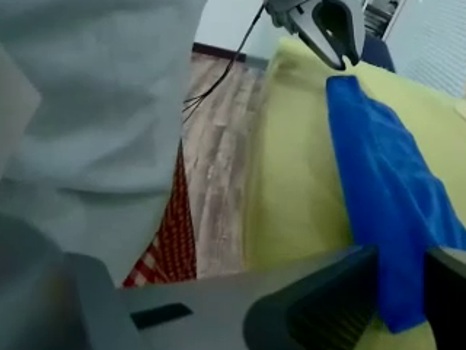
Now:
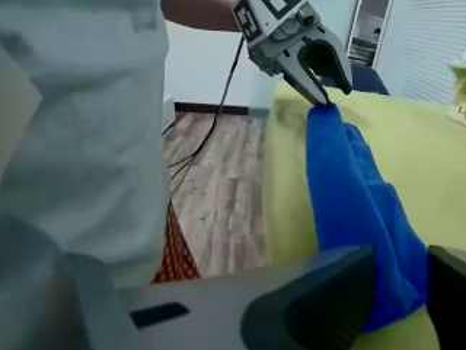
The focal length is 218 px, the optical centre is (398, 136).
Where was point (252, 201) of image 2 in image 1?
[235, 154]
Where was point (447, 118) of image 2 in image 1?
[455, 112]
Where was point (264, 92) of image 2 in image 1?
[265, 43]
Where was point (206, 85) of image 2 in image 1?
[206, 25]
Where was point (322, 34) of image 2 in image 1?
out of view
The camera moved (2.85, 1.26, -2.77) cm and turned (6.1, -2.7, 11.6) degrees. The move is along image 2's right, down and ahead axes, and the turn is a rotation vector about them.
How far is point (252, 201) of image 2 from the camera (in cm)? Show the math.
In image 1: (235, 154)
Lens distortion: too large to triangulate
Estimated depth ≈ 107.3 cm
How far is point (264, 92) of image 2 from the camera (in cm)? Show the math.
In image 1: (265, 43)
Lens distortion: too large to triangulate
Estimated depth ≈ 197.2 cm
